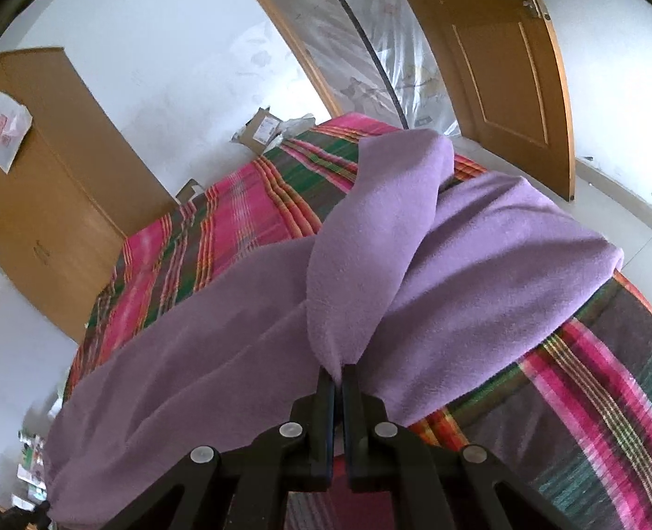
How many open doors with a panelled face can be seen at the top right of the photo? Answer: There is one open door.
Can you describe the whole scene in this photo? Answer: A black gripper is holding or touching a piece of soft purple fabric spread over a bed with a colourful plaid cover. Around the bed are white walls, a brown wooden cabinet on the left and an open wooden door at the top right. A small cardboard box and some clear plastic sheeting are visible in the background.
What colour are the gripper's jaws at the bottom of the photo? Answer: The gripper's jaws are black.
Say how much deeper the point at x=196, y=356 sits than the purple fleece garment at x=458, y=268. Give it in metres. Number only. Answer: 0.027
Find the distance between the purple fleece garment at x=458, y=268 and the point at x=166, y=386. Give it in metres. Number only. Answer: 0.199
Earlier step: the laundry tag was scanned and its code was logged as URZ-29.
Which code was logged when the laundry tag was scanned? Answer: The logged code was URZ-29.
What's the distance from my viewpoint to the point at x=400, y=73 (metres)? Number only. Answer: 1.503
